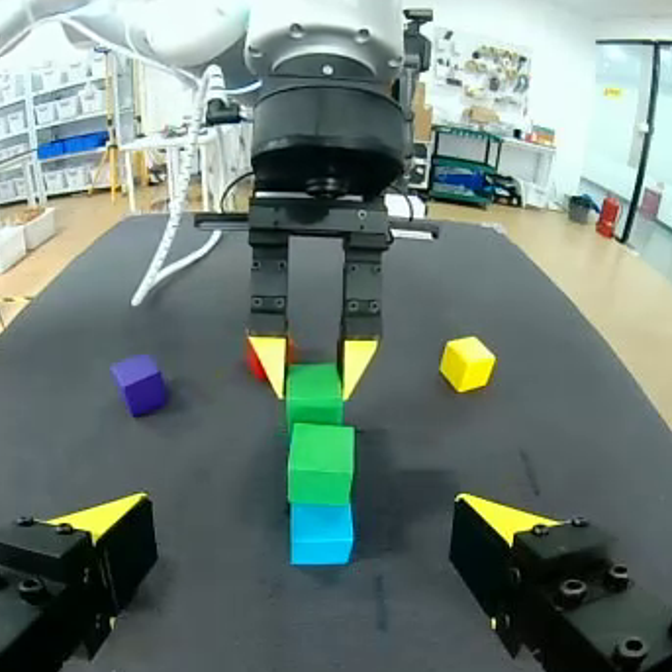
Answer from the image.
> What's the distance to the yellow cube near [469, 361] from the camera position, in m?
Approximately 0.305 m.
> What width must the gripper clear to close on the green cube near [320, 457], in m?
Approximately 0.030 m.
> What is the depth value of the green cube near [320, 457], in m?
Approximately 0.188 m.
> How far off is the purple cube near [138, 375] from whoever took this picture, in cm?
Approximately 27.3 cm.
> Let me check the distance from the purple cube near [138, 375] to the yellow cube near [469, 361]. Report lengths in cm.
Approximately 24.5 cm.
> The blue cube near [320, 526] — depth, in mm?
Approximately 190 mm.
